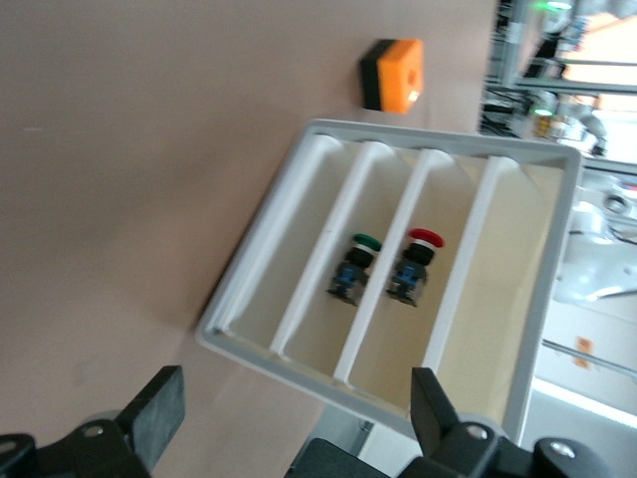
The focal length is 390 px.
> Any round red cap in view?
yes
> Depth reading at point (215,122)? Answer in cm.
34.4 cm
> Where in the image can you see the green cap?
(355,268)
